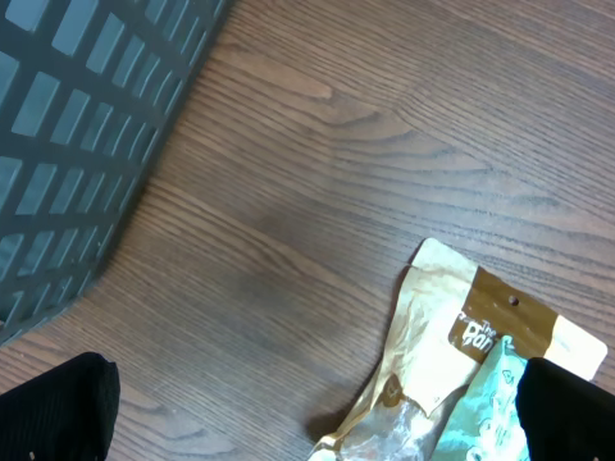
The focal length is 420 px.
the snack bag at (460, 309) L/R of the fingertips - right
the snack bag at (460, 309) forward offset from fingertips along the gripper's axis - 181 mm
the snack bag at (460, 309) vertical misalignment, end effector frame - down 115 mm
